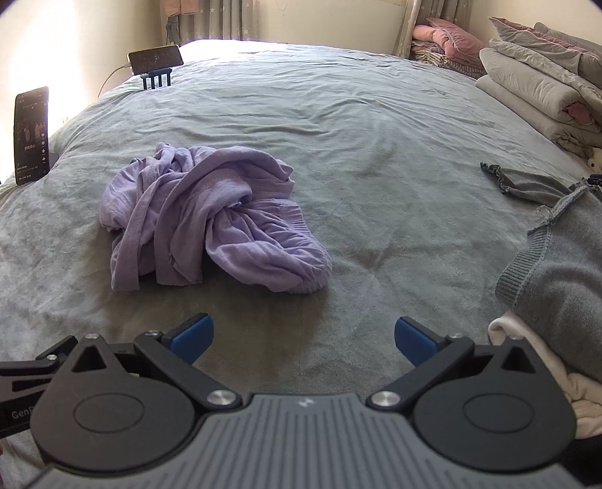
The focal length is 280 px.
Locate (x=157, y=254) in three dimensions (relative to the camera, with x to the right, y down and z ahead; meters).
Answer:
(-0.109, 0.003, 0.188)

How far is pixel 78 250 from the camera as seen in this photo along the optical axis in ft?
0.693

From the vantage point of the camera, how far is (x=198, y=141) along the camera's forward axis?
34.9 centimetres

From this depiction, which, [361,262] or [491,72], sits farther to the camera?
[491,72]

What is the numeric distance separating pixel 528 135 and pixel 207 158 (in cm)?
93.4

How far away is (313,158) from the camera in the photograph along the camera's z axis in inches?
13.20

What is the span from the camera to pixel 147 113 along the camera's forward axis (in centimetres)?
43.3

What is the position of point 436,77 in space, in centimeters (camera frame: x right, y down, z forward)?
(56.6, -73.6, 93.2)

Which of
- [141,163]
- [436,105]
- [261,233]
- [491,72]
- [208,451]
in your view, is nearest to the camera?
[208,451]

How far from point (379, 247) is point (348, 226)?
3.6 centimetres

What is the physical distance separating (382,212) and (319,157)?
11.8cm

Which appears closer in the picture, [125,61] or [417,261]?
[417,261]

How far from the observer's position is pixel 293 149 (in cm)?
34.8

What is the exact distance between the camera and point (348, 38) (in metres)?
1.878

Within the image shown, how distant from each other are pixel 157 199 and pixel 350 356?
182 millimetres

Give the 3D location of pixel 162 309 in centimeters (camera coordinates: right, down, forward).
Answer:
(-10.4, 4.4, 18.4)

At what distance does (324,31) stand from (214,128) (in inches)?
88.25

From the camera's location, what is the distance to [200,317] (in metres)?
0.121

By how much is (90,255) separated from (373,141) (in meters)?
0.386

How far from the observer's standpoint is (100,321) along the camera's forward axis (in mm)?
169

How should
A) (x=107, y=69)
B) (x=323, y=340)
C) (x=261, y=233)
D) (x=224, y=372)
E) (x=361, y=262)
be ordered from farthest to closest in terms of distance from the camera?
1. (x=107, y=69)
2. (x=361, y=262)
3. (x=261, y=233)
4. (x=323, y=340)
5. (x=224, y=372)

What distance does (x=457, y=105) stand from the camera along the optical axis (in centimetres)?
63.6

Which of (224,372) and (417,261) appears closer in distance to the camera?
(224,372)
